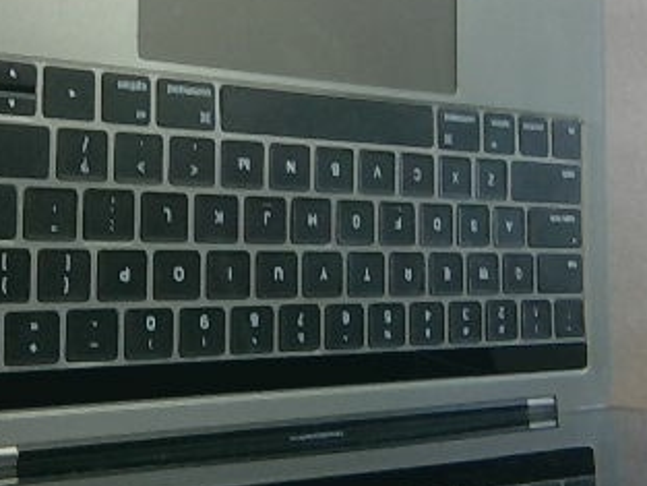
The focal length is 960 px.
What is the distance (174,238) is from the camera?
1.027 feet

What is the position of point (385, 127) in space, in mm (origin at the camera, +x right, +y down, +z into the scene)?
(23, -44, 362)

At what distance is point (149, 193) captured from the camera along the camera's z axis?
0.308 m

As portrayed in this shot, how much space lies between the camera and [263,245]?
0.334 m

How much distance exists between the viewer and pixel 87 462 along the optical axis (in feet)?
0.976

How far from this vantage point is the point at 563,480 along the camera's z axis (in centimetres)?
24.1

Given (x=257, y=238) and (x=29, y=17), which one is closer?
(x=29, y=17)

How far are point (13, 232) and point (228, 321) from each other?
3.14 inches

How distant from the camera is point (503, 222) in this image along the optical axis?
395 mm

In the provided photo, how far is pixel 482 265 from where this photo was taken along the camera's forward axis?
15.29 inches

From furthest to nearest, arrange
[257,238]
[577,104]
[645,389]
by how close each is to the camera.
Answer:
[645,389] → [577,104] → [257,238]

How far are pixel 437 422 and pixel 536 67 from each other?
153mm

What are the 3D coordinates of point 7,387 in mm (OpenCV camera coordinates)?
(-94, 43, 283)

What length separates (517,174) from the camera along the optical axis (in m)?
0.400

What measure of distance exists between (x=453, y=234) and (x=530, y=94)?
0.072m

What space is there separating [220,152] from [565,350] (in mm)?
179

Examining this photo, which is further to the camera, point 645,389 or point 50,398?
point 645,389

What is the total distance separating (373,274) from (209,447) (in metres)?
0.087

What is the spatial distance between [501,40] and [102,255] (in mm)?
193

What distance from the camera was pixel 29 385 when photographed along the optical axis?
0.287 meters

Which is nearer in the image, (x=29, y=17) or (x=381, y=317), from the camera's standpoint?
(x=29, y=17)

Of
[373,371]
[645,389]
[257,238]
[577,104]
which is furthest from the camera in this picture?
[645,389]

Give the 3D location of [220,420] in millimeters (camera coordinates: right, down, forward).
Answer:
(-35, 59, 323)
